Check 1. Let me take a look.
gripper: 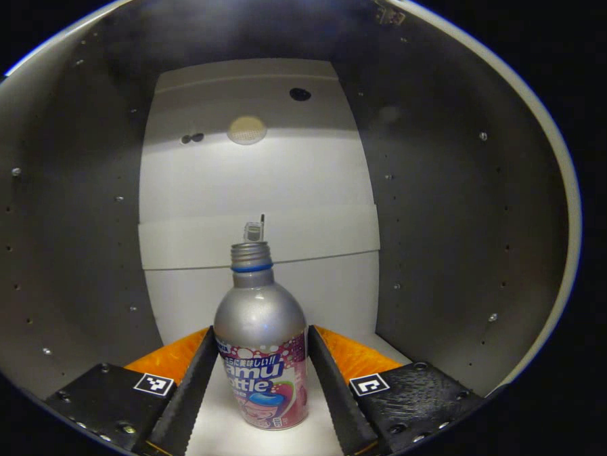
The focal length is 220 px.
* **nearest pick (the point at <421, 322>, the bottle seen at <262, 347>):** the bottle seen at <262, 347>
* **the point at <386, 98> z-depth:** 21.6 centimeters
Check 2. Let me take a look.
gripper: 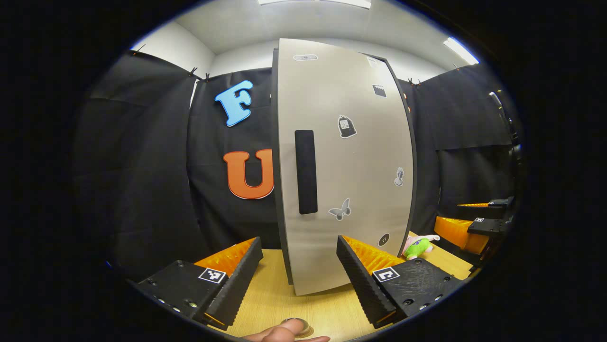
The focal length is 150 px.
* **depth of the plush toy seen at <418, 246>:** 45.7 centimeters
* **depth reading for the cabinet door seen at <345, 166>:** 32.7 centimeters
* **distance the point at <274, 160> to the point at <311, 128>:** 11.3 centimeters
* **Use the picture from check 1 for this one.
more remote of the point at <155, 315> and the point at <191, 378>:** the point at <155, 315>
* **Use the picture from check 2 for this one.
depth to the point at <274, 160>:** 32.0 centimeters
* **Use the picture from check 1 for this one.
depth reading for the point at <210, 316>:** 24.0 centimeters
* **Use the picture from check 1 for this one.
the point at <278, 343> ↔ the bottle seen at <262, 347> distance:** 0.9 centimeters
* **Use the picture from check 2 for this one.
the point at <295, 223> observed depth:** 32.7 centimeters
